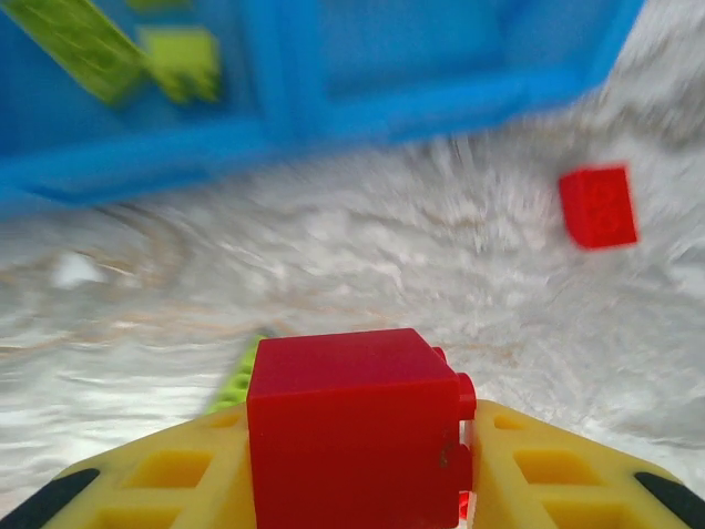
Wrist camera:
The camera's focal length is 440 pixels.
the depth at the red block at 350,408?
3.0 inches
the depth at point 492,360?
9.9 inches
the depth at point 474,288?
9.9 inches
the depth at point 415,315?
9.7 inches
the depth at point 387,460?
3.1 inches
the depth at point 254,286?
9.3 inches
